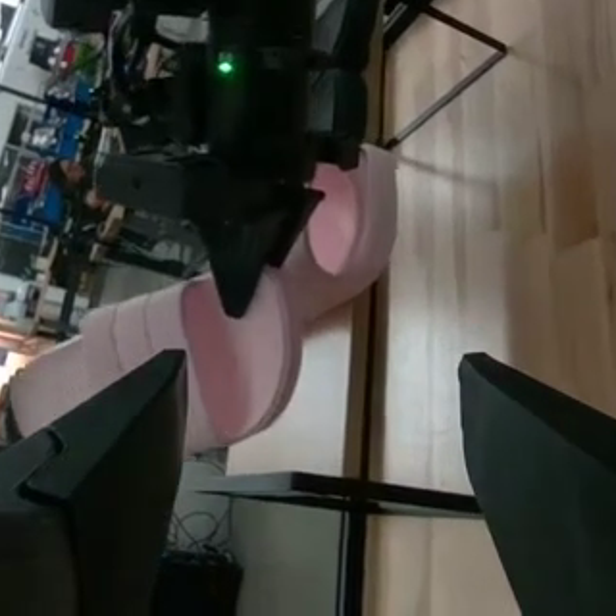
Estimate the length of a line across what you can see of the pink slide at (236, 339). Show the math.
True size ≈ 8.6 cm
Opposite edges: (196, 277), (281, 410)
Size in the image = √((281 - 196)² + (410 - 277)²) = 158 px
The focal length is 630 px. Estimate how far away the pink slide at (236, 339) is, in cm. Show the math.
Depth = focal length × true size / size in the image = 630 × 8.6 / 158 = 34.3 cm
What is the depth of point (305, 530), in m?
2.434
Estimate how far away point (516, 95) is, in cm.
54.6
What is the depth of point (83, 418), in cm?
7.8
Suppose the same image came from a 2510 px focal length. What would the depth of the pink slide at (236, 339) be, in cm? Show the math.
Depth = focal length × true size / size in the image = 2510 × 8.6 / 158 = 136.6 cm
